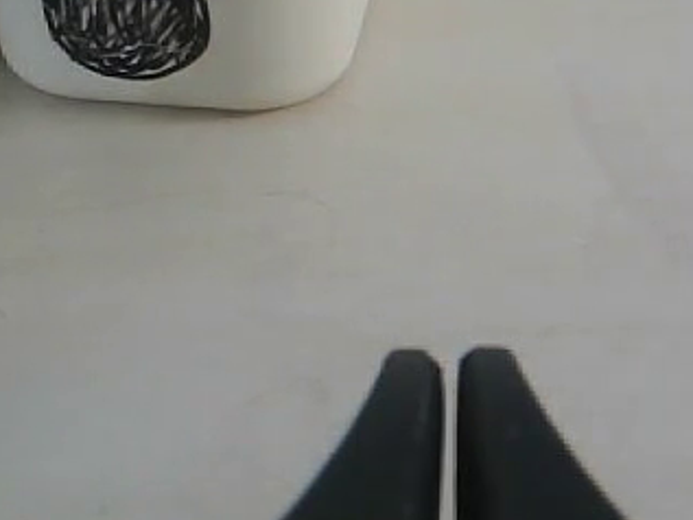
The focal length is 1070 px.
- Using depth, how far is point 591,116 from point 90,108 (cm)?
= 21.9
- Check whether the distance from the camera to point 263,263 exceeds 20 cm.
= Yes
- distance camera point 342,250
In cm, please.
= 40.6
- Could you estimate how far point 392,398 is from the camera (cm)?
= 10.4
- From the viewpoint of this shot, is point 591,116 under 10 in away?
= No
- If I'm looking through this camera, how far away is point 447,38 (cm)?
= 51.9
